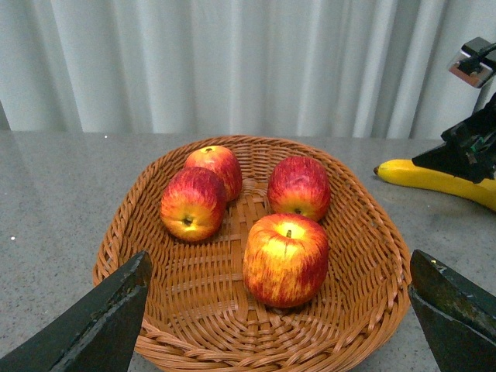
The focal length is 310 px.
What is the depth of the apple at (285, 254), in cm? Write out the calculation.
True size ≈ 7.2 cm
Edges: (283, 307), (288, 214)
Apparent size = √((288 - 283)² + (307 - 214)²) = 93 px
Distance = focal length · true size / apparent size = 310 · 7.2 / 93 = 24.0 cm
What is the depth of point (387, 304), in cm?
19.1
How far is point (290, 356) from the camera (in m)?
0.162
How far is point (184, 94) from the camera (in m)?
0.632
